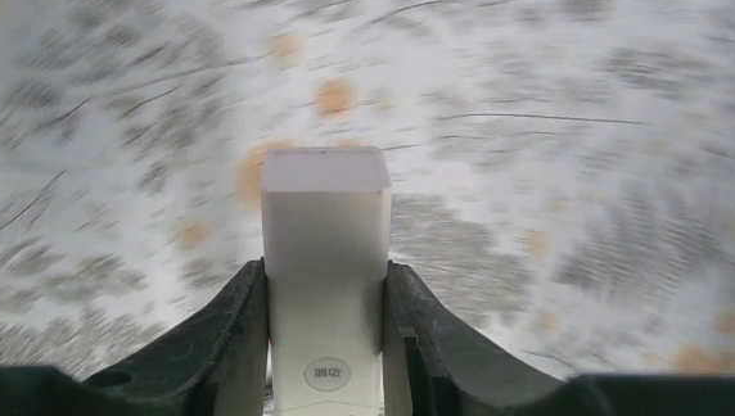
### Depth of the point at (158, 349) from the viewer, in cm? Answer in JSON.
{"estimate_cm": 8.4}

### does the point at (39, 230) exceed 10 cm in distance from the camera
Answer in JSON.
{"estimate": true}

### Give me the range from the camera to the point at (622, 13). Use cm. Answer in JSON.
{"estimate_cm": 36.1}

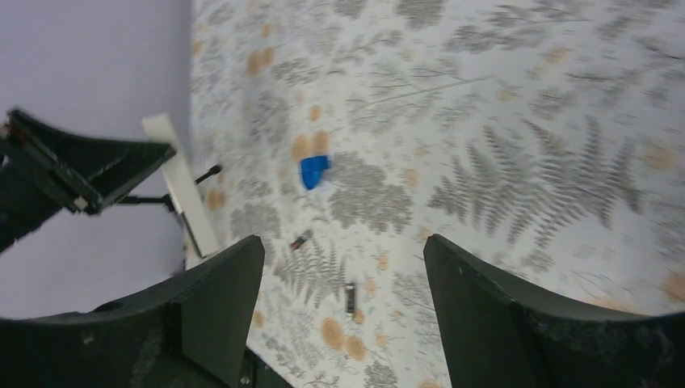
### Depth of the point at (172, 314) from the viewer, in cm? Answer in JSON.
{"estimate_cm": 7.3}

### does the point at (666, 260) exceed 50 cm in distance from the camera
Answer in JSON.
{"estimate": false}

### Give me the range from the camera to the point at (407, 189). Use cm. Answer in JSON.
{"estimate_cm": 34.9}

